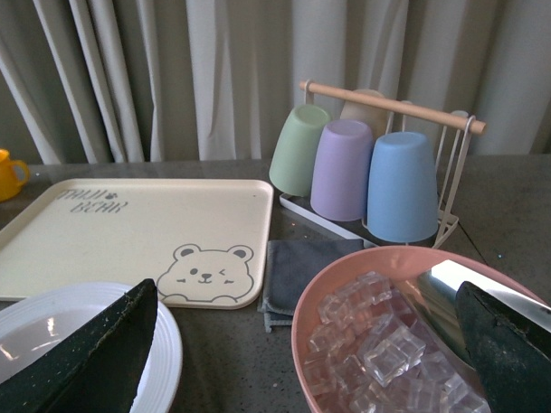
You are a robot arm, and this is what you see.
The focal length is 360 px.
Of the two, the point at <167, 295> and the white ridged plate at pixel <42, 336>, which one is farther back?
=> the point at <167, 295>
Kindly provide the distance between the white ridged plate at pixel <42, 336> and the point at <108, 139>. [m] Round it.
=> 0.44 m
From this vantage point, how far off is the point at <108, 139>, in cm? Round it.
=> 69 cm
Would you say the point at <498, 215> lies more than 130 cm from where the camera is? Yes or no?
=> no
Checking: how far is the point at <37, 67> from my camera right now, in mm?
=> 622 mm
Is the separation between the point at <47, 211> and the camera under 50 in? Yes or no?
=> yes
